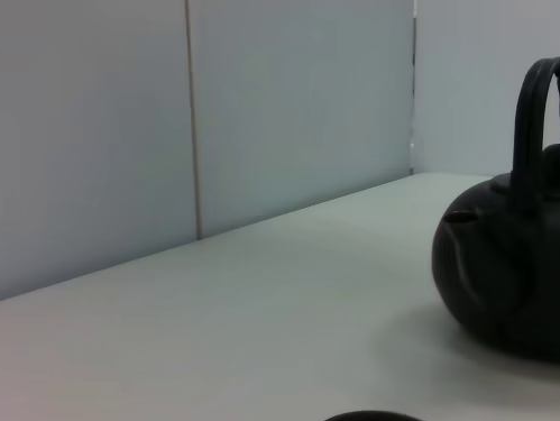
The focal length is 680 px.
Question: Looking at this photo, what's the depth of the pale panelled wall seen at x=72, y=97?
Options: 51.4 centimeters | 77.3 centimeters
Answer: 51.4 centimeters

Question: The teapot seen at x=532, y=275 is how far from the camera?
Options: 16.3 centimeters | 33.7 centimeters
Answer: 33.7 centimeters

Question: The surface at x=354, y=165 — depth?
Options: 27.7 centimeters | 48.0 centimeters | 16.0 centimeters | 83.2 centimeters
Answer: 83.2 centimeters

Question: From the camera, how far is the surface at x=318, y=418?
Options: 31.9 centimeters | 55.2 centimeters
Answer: 31.9 centimeters

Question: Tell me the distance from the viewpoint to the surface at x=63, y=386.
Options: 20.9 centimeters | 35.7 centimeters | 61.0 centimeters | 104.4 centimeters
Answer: 35.7 centimeters

